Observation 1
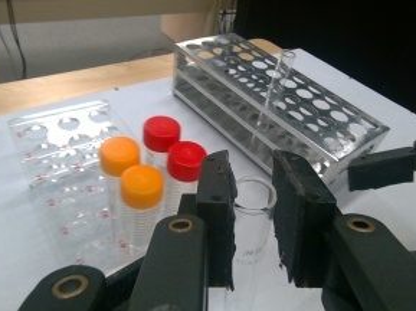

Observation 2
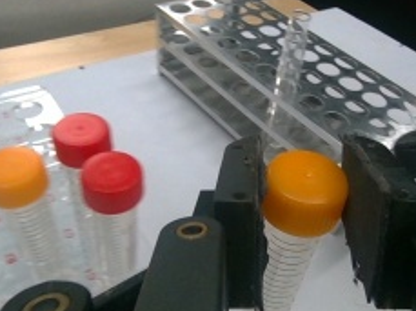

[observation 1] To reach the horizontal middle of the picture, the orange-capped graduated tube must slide right.
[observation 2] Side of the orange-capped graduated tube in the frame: right.
